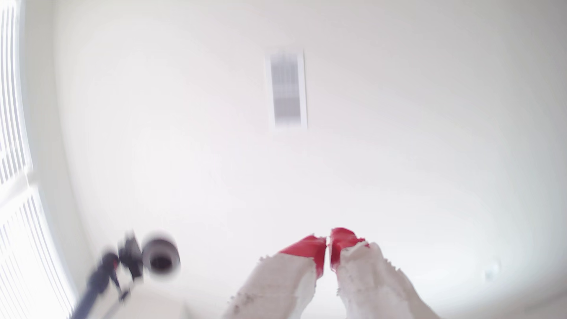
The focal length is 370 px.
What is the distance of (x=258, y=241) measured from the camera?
1.24m

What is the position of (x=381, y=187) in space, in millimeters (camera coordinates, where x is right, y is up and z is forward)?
(264, -64, 1127)

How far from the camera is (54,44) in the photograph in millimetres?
1091

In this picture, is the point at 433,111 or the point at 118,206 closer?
the point at 433,111

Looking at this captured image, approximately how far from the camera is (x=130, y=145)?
1191 mm

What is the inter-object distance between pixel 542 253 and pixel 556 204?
219 millimetres

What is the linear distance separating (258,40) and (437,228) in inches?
33.10

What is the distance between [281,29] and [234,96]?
0.25m

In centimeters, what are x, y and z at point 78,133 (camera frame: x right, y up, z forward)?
(-87.8, 13.5, 120.7)

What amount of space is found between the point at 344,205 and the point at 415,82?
44.9cm

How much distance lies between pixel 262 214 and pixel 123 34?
31.73 inches

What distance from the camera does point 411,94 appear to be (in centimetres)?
102.2

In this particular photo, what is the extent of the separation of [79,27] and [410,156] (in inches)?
51.13

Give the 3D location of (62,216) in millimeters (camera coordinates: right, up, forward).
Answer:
(-994, -208, 1215)

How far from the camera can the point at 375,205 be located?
1.15 meters

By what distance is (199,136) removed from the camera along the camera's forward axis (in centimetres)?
114.8

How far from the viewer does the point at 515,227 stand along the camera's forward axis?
1107 mm

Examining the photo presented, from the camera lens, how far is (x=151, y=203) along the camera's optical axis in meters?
1.26

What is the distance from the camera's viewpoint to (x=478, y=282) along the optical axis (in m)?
1.19
